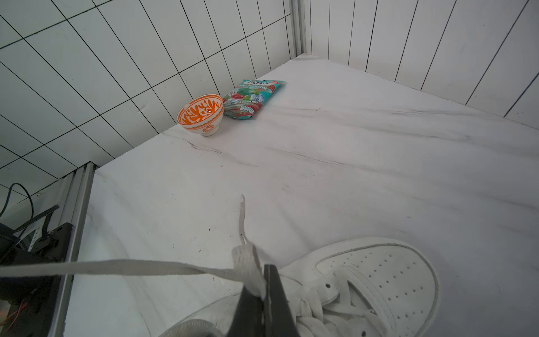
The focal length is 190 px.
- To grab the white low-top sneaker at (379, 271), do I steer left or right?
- Right.
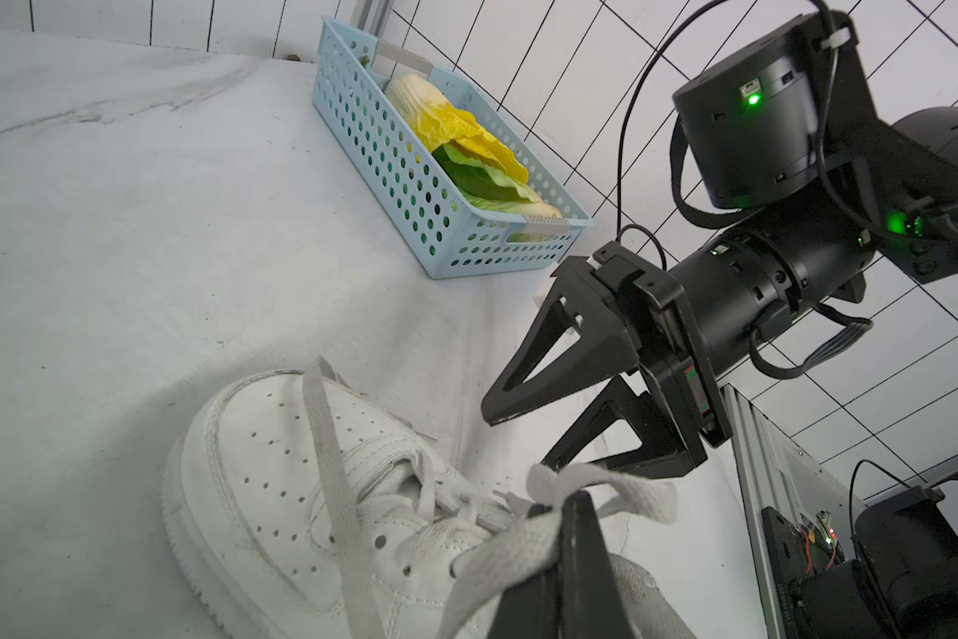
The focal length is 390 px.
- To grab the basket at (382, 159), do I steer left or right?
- Left.
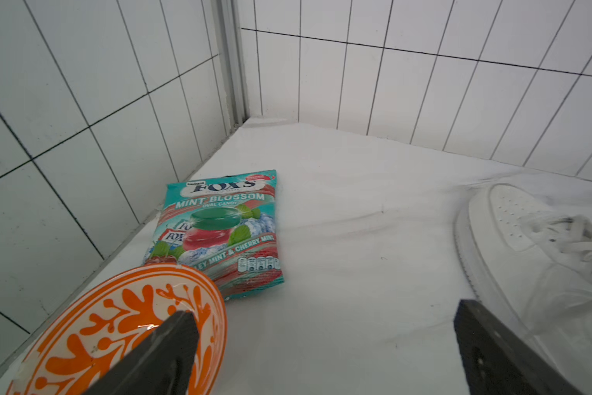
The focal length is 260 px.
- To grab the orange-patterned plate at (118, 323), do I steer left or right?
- Left.
